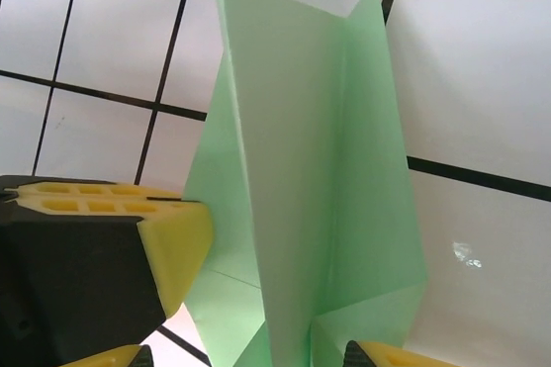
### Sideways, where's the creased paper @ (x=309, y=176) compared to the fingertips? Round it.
That's 0.02 meters to the right.

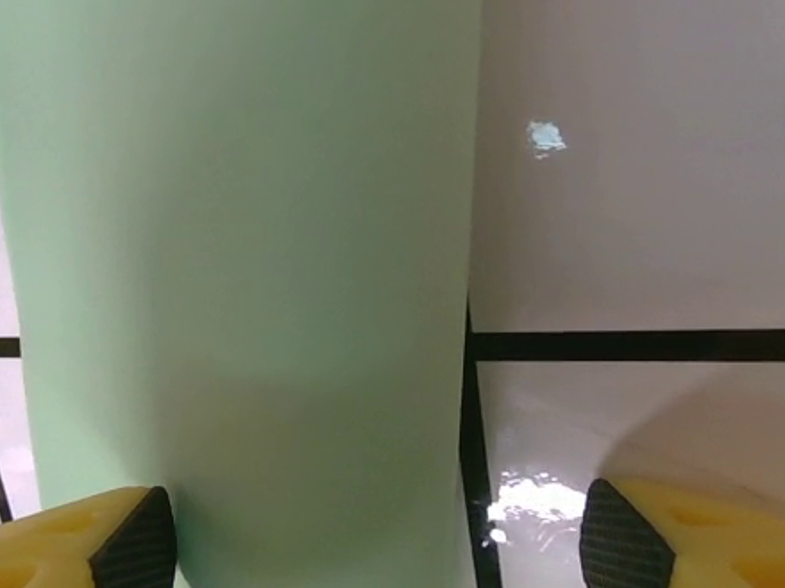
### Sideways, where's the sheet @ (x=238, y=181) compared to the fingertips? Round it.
That's 0.02 meters to the left.

